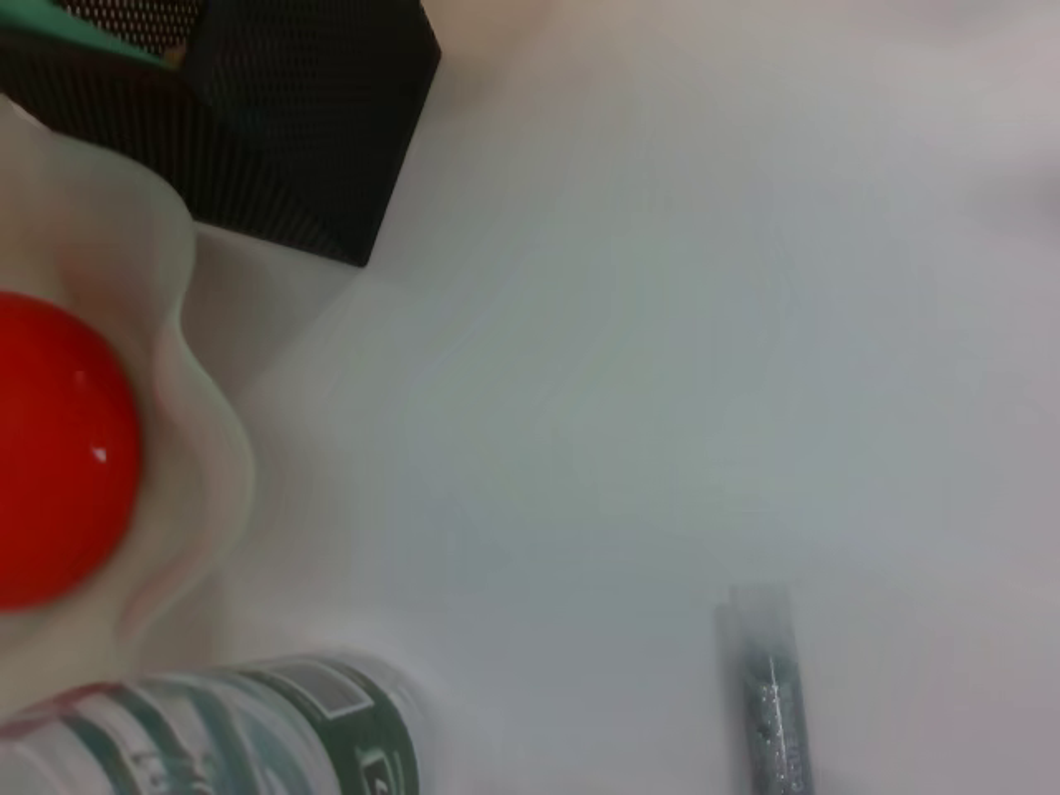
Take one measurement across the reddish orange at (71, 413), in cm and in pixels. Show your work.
Actual size ≈ 7.5 cm
Opposite edges: (71, 315), (71, 588)
Size in the image = 588 − 315 = 273 px
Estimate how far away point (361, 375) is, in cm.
29.1
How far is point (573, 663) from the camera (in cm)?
26.3
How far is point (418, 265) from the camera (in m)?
0.297
